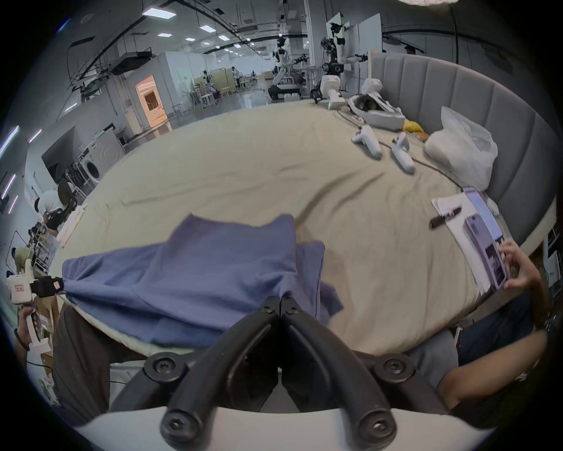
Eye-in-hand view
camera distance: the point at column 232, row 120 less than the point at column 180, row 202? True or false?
false
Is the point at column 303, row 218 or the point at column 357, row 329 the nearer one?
The point at column 357, row 329 is in front.
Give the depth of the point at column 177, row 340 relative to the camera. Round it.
It's roughly 0.13 m from the lens.
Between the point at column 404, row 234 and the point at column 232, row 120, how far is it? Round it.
Somewhere around 0.82 m.
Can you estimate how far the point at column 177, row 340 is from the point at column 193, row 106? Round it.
It comes to 7.32 m.
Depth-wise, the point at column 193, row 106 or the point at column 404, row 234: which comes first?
The point at column 404, row 234 is nearer.
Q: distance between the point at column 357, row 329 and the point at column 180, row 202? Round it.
It's about 0.38 m.
